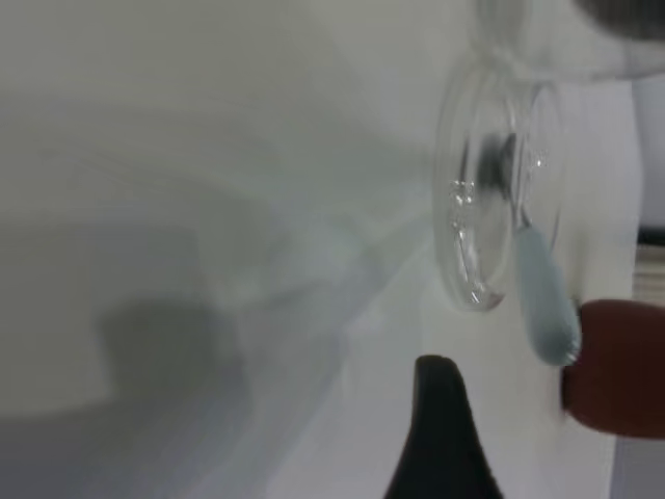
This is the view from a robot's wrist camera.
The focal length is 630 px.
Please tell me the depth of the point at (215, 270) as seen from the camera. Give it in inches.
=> Approx. 4.7 inches.
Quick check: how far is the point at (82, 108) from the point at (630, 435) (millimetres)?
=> Approx. 429 millimetres.
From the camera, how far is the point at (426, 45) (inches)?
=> Approx. 7.7 inches.
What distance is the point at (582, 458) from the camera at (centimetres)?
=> Approx. 55.2 centimetres.
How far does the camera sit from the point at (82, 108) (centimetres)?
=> Approx. 9.1 centimetres.
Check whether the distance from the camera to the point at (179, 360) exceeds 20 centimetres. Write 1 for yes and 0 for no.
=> 0
